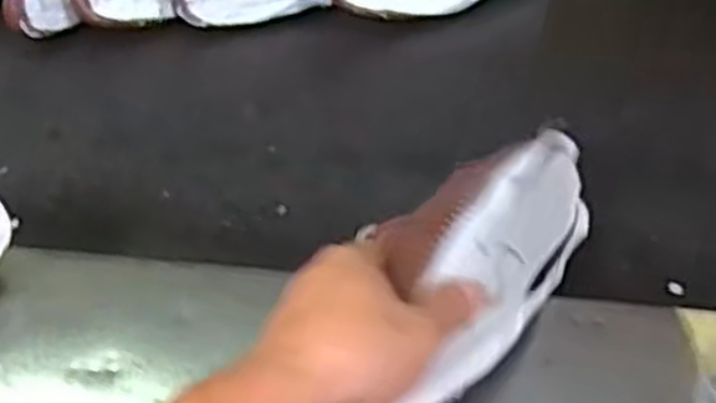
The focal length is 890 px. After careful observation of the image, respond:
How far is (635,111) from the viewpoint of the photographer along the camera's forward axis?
807 millimetres

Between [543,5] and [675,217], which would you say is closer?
[675,217]

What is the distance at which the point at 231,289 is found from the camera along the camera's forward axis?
0.595m

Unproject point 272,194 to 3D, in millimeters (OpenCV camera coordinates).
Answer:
(-69, -5, 707)

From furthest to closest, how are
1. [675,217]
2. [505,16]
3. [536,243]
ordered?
[505,16] > [675,217] > [536,243]

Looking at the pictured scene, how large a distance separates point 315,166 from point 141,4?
0.284 meters

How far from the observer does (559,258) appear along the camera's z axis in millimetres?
571

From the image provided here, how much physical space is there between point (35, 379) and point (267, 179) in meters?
0.273

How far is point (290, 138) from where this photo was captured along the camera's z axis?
771 mm

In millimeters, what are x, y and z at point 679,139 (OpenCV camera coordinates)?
(257, -49, 777)

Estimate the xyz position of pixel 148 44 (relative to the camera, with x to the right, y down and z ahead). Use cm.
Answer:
(-21.3, -16.0, 88.7)

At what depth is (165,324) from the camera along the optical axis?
0.554 m

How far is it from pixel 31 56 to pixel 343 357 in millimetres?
631

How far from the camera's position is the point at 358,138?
2.551ft

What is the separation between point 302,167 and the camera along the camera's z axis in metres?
0.735

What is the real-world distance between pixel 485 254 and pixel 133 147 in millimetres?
378

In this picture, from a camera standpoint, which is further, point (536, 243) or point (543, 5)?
point (543, 5)

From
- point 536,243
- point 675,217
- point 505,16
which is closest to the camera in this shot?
point 536,243

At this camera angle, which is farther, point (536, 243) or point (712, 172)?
point (712, 172)

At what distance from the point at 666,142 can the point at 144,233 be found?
17.04 inches

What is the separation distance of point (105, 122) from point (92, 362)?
0.320 metres

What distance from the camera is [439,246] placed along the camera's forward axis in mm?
459

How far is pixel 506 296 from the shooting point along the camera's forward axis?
0.496m
